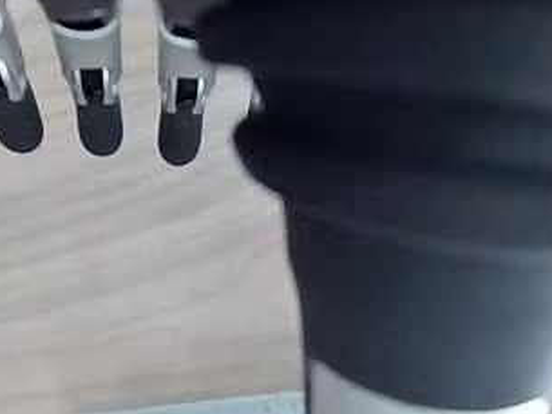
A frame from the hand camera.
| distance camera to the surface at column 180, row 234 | 284 millimetres |
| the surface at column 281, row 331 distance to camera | 285 millimetres |
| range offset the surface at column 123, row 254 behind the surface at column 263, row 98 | 234 millimetres |
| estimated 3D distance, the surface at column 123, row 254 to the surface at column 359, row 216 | 256 millimetres |
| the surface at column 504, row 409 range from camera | 54 millimetres |
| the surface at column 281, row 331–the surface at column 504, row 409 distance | 236 millimetres |
